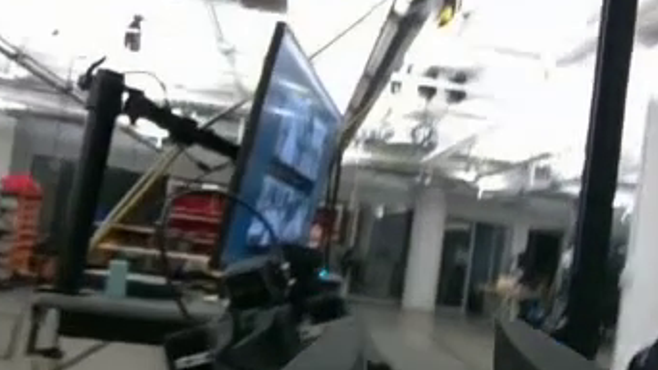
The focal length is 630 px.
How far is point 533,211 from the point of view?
476.8 centimetres

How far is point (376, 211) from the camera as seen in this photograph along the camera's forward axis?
4.90 meters

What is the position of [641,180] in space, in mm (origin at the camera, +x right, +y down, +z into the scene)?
(1962, -31, 3777)

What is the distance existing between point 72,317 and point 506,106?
13.853ft

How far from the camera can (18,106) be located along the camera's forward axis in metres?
4.73

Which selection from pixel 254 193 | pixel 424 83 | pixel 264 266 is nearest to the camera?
pixel 264 266

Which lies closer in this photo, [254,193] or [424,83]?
[254,193]

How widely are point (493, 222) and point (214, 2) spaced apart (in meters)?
2.59

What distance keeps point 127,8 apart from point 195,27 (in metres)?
0.46

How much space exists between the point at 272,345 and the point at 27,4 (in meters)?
4.70

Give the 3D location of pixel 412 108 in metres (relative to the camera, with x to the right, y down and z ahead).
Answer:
(0.657, -0.581, 4.868)

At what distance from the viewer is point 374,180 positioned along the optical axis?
492.3 cm

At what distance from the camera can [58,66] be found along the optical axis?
186.17 inches

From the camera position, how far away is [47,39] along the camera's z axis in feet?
15.21

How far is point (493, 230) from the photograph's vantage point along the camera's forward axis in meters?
4.80

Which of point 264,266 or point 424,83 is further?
point 424,83

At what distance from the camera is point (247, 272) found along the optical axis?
573 mm

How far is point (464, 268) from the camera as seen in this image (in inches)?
188.74

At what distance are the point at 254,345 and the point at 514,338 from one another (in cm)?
50.2

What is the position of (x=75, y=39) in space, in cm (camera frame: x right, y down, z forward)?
(-176.5, -100.8, 460.3)

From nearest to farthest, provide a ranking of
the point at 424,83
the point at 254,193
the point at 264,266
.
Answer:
the point at 264,266, the point at 254,193, the point at 424,83

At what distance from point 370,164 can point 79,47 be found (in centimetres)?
224.8
